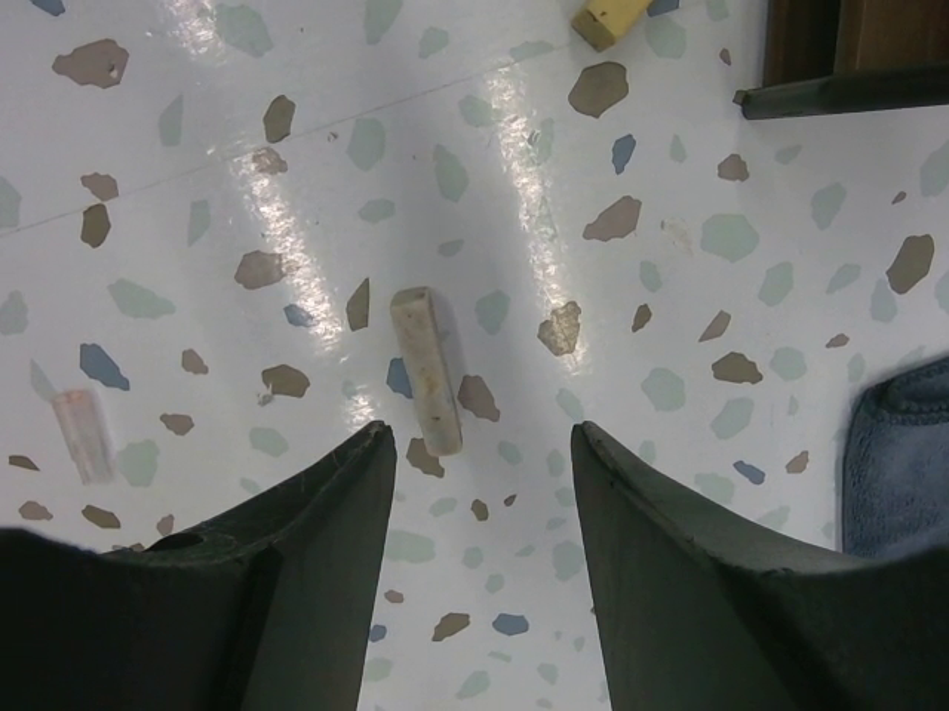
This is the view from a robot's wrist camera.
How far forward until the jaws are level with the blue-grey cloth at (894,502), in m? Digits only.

0.021

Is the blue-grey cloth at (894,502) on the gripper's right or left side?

right

